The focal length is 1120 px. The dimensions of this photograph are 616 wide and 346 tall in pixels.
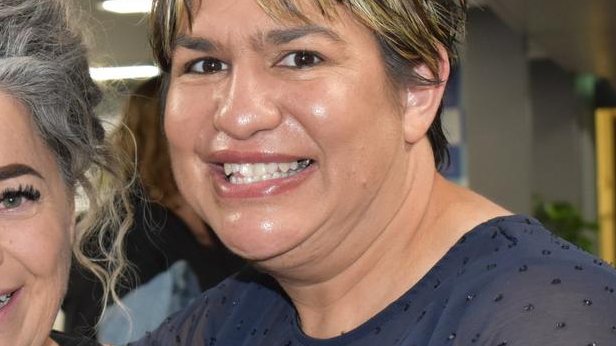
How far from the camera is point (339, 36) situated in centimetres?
126

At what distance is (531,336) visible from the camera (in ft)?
3.39

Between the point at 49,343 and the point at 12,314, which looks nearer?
the point at 12,314

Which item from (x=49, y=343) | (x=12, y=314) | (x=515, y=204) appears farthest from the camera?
(x=515, y=204)

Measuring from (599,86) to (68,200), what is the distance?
19.8 meters

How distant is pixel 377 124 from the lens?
4.29 feet

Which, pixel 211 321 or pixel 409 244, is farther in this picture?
pixel 211 321

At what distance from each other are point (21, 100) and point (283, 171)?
416 mm

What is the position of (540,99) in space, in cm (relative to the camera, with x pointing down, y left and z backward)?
(-105, -330, -1652)

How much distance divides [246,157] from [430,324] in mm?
312

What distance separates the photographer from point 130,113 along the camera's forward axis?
3316mm

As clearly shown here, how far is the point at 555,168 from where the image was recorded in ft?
54.6

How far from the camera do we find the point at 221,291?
5.90 feet

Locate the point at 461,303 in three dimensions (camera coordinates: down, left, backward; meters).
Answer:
(0.13, -0.15, -1.13)

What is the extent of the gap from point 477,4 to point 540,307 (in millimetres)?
8687

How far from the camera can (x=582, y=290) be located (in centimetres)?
106

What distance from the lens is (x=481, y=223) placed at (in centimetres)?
127

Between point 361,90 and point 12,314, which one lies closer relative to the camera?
point 361,90

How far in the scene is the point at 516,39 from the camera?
11.2m

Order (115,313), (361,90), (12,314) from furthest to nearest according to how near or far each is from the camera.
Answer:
(115,313) → (12,314) → (361,90)

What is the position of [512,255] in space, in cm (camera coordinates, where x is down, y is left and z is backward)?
(8, -20, -115)

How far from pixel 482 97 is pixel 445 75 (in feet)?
33.0

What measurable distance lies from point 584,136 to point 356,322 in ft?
56.3
